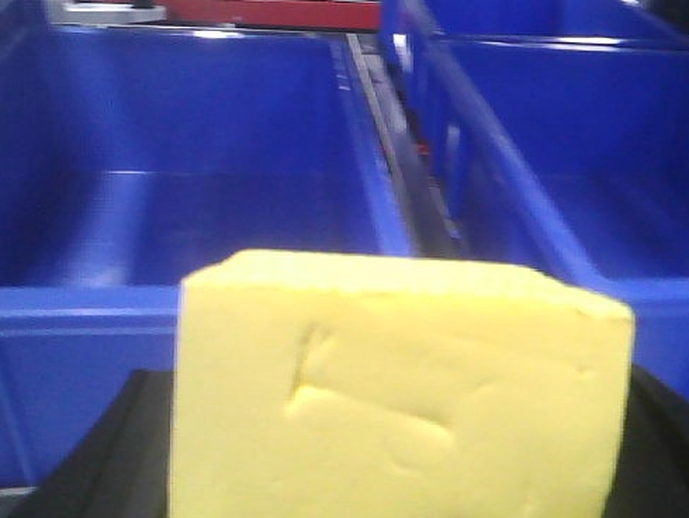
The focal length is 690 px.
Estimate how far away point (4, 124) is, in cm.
67.5
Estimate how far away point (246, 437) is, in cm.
7.9
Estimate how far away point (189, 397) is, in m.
0.08
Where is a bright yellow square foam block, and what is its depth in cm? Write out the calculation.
Pixel: (398, 403)
Edges: (173, 414), (622, 439)
Apparent span = sqrt((622 - 173)**2 + (439 - 414)**2) = 450 px
Real span ~ 5.3 cm
Distance from the camera = focal length * real span / apparent span = 690 * 5.3 / 450 = 8.1 cm
